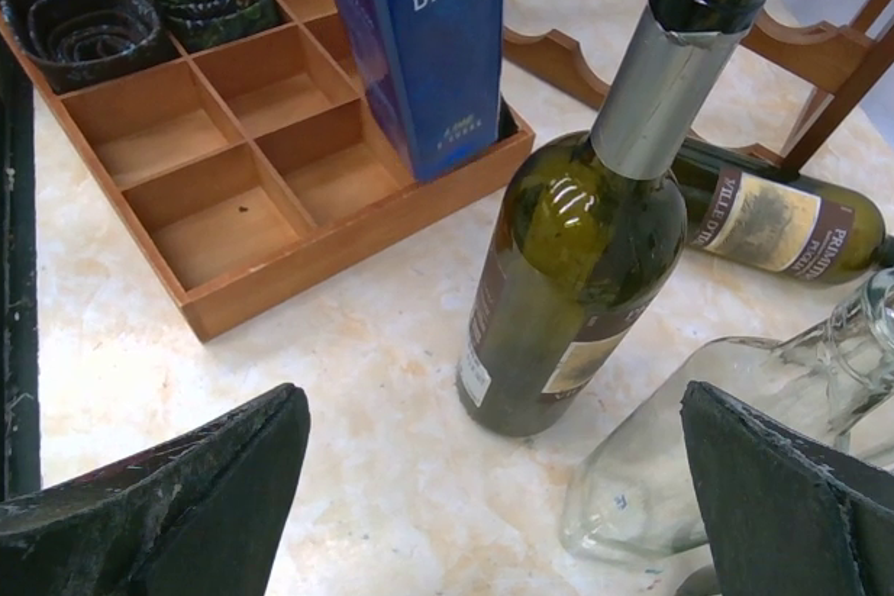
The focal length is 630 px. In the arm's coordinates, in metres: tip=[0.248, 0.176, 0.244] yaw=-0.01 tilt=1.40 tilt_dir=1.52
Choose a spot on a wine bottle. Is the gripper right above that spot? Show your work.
Wine bottle: pixel (590, 228)
Going straight down, the gripper lands at: (412, 557)
Error right in the image ≈ 0.040 m
Error up in the image ≈ 0.081 m
Image right, in the arm's axes = (cos(yaw), sin(yaw)) = (cos(-0.01), sin(-0.01)) = (1.000, -0.010)
Image up, in the arm's axes = (-sin(yaw), cos(yaw)) = (0.010, 1.000)
Move = error right * image right + error up * image up = 0.040 * (1.000, -0.010) + 0.081 * (0.010, 1.000) = (0.041, 0.081) m
New position = tip + move = (0.248, 0.176) + (0.041, 0.081) = (0.289, 0.257) m
Length of the move = sqrt(0.041^2 + 0.081^2) = 0.091 m
Lined up (within 0.02 m)? 0.091 >= 0.02, so no
